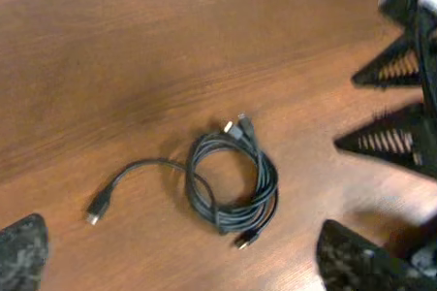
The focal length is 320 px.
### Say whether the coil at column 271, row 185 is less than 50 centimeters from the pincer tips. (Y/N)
Y.

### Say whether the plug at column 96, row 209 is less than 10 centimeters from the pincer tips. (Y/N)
N.

